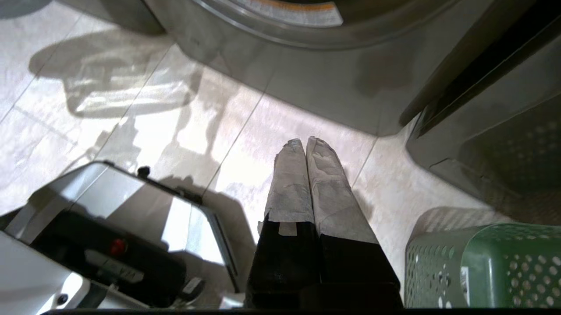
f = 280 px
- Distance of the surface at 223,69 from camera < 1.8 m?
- Yes.
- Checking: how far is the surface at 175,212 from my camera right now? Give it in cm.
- 48.8 cm.
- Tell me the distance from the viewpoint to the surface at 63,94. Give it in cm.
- 84.6 cm.
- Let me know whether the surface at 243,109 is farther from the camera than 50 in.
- No.
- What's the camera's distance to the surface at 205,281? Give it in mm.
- 470 mm.
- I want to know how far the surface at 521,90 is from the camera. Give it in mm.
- 346 mm.
